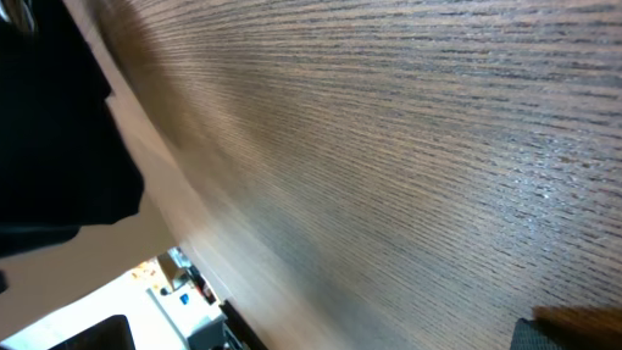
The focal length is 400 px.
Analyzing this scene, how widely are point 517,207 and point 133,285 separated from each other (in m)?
2.756

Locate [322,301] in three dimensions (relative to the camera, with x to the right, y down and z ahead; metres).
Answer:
(0.007, 0.074, 0.227)

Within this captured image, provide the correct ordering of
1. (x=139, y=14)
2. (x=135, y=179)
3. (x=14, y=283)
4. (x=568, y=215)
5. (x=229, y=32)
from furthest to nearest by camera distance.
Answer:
(x=14, y=283) → (x=135, y=179) → (x=139, y=14) → (x=229, y=32) → (x=568, y=215)

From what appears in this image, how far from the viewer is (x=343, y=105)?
111mm

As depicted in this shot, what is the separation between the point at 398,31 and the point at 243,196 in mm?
186

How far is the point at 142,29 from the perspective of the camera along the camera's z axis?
245 mm

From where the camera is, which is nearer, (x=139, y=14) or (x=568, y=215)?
(x=568, y=215)

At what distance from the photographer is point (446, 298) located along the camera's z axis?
11.6 cm

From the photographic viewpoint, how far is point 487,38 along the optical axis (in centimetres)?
6.6

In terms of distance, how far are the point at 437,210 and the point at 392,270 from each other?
0.044m

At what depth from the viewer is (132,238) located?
1019 millimetres

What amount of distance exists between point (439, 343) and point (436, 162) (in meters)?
0.077

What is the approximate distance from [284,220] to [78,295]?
3.323 feet

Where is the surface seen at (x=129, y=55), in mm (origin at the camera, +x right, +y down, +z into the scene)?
(-139, -92, 316)

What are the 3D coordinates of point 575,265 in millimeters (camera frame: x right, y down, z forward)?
(51, 17, 73)

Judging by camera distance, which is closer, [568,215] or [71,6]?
[568,215]

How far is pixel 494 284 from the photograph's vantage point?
0.313ft

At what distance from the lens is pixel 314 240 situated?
0.186m

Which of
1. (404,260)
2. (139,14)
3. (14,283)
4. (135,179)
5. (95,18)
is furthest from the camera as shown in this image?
(14,283)

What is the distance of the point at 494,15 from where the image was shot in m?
0.063

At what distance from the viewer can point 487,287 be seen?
0.321ft

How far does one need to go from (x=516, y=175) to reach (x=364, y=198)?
0.058 meters

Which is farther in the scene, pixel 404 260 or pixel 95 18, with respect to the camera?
pixel 95 18
